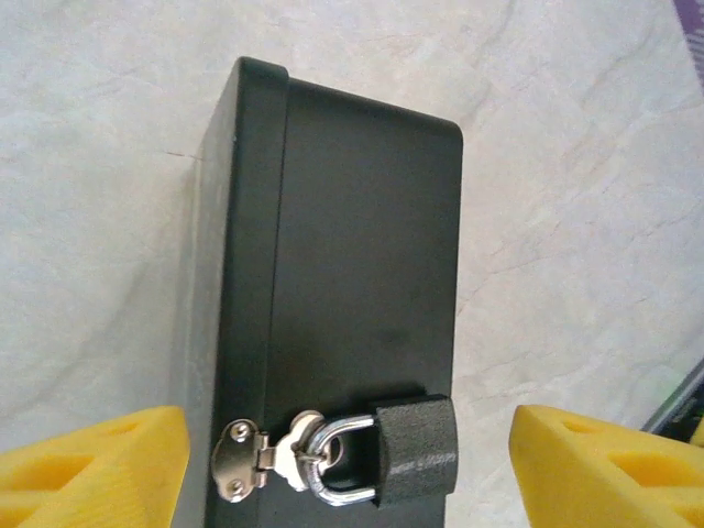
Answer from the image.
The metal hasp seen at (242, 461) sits 4.8 inches from the camera.
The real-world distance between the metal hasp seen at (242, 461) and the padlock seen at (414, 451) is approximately 2.0 inches.
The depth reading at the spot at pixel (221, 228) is 5.2 inches.
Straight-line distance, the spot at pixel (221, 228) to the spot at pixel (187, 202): 6.8 inches.
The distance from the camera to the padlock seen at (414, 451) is 5.2 inches.
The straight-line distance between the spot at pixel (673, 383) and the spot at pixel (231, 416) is 21.6 inches.
